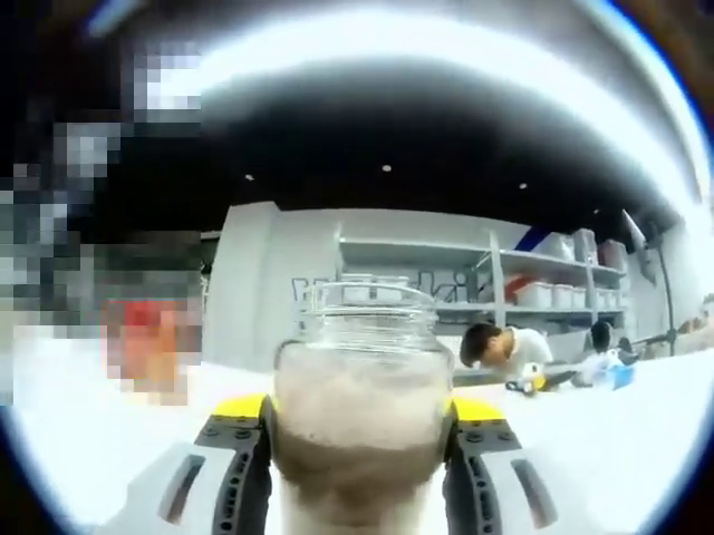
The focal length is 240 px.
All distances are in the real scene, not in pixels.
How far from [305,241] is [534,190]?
2.830 m

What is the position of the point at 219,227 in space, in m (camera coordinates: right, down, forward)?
(-2.220, -0.970, 3.188)

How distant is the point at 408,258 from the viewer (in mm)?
2305

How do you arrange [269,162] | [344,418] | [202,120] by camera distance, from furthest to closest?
[269,162] → [202,120] → [344,418]

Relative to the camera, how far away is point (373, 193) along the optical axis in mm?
2509

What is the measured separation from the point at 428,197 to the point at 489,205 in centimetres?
79.2

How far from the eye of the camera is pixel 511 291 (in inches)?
88.80

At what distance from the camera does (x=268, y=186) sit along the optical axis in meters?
2.390

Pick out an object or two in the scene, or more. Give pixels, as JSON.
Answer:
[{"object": "clear glass jar", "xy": [363, 389]}]

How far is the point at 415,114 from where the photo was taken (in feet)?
4.828

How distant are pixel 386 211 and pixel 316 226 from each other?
34.32 inches

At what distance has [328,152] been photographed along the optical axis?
193.6cm

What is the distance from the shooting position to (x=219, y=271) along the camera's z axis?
95.76 inches

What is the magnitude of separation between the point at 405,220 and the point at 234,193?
2130mm

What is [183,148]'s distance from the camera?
1.593 meters

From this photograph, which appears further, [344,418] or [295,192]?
[295,192]

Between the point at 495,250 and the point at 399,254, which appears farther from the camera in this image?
the point at 399,254

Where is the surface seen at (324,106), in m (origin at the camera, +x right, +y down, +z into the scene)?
(-0.275, -1.449, 1.439)
